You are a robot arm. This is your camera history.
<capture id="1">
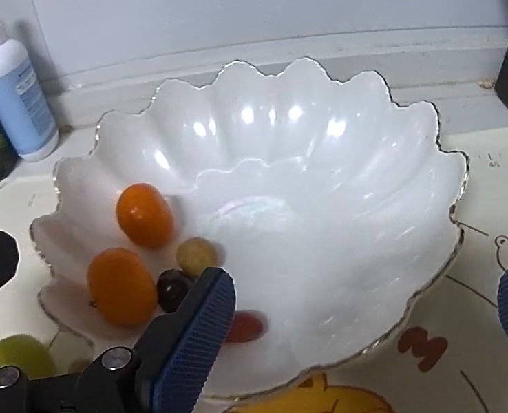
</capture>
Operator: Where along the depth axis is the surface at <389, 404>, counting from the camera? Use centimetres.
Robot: 21.0
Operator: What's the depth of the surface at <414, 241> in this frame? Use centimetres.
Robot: 24.7
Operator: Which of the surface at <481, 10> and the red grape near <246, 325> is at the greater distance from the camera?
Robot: surface at <481, 10>
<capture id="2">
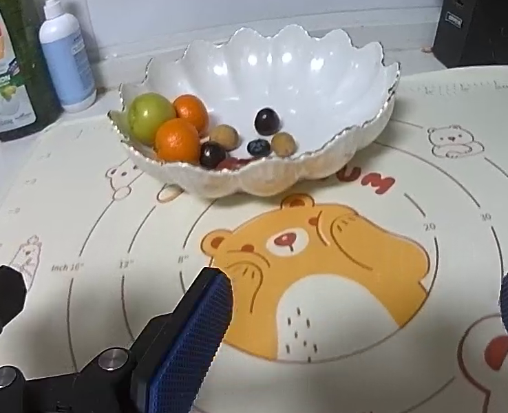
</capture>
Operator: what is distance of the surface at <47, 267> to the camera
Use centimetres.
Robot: 34.6
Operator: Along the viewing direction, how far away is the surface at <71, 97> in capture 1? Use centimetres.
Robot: 45.2
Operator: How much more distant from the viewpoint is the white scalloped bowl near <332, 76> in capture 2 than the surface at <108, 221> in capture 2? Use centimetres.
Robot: 7.8
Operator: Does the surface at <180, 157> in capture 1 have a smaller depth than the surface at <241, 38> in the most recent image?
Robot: Yes
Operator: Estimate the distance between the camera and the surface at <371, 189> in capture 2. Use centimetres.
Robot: 35.4
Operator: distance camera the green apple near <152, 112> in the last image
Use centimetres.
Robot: 38.1
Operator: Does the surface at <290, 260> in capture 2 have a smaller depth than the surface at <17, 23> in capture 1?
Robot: Yes
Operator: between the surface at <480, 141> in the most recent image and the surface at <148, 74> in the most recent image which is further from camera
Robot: surface at <148, 74> in the most recent image
